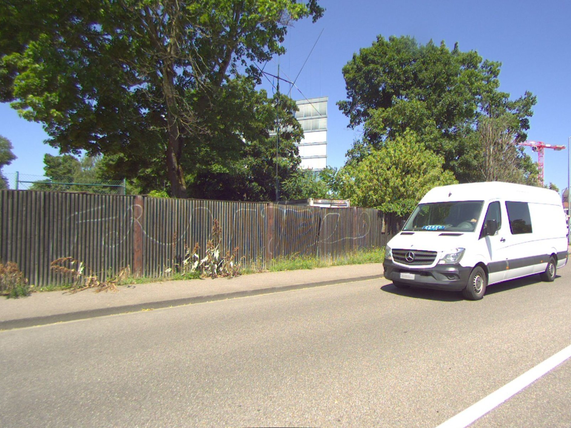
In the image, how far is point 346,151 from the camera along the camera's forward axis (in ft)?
78.5

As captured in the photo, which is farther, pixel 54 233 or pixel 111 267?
pixel 111 267

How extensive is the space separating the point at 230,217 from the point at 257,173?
21.3 m

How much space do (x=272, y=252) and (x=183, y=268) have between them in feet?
10.1

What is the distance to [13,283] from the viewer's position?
6.84 meters

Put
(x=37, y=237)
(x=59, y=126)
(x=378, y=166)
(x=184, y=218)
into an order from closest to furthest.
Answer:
(x=37, y=237) < (x=184, y=218) < (x=59, y=126) < (x=378, y=166)

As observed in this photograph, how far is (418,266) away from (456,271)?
88 cm

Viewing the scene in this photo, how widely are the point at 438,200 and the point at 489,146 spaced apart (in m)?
20.8

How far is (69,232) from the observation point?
7.89 m

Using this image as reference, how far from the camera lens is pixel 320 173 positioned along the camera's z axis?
29.3 meters

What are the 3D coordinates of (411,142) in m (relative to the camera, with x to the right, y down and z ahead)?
(7.12, -3.85, 19.93)

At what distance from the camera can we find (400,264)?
27.4ft

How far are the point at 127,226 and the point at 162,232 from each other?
899 millimetres

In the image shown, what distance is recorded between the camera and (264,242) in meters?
11.1

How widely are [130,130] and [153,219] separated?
790 cm

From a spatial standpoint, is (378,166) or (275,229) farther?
(378,166)

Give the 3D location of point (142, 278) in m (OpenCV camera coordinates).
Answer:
(-3.47, 1.50, 8.48)

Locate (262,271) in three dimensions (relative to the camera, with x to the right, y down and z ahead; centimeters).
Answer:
(-68, 160, 1012)

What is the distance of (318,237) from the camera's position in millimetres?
12431

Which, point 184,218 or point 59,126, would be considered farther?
point 59,126

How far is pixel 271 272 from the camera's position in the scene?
32.4 feet

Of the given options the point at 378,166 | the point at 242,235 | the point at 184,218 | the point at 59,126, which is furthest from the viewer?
the point at 378,166

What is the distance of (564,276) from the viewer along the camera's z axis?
10.3 meters
